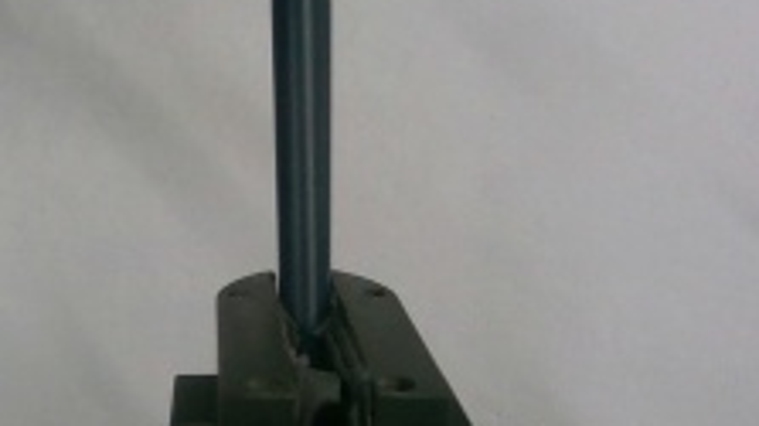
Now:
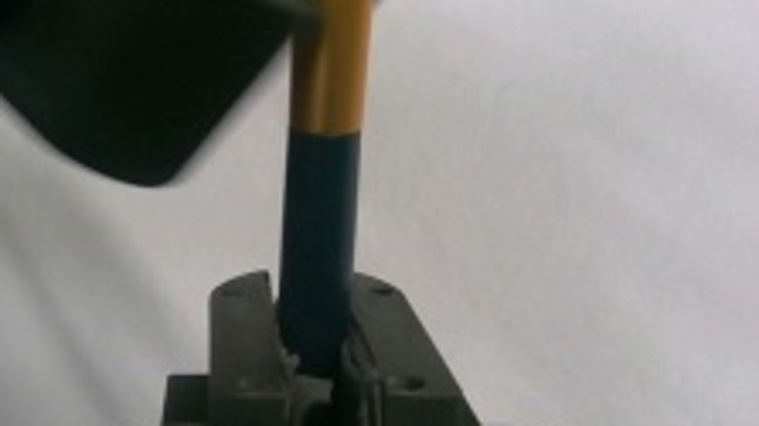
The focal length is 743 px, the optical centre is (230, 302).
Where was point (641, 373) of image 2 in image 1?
[363, 195]
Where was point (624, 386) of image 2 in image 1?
[347, 207]
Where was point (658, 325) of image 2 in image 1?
[382, 154]
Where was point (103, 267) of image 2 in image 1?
out of view
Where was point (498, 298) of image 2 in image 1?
[242, 132]
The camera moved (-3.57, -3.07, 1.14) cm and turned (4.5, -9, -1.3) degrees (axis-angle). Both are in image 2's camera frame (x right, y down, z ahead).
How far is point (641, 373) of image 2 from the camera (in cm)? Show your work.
In image 1: (363, 195)
Lens distortion: small
With the camera's turn undone = (363, 195) rotated by (-4.5, 9, 1.3) degrees = (488, 255)
Shift in x = 488 - 641 = -153 px
Pixels from centre = 488 - 230 = 258 px
Depth = (focal length * move right - pixels from centre * move ahead) / shift = (743 * (-3.57) - 258 * 1.14) / (-153) = (-2652.51 - 294.12) / (-153) = -2946.63 / (-153) = 19.3 cm
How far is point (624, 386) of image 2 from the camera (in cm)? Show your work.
In image 1: (347, 207)
Lens distortion: small
With the camera's turn undone = (347, 207) rotated by (-4.5, 9, 1.3) degrees = (471, 268)
Shift in x = 471 - 624 = -153 px
Pixels from centre = 471 - 230 = 241 px
Depth = (focal length * move right - pixels from centre * move ahead) / shift = (743 * (-3.57) - 241 * 1.14) / (-153) = (-2652.51 - 274.74) / (-153) = -2927.25 / (-153) = 19.1 cm
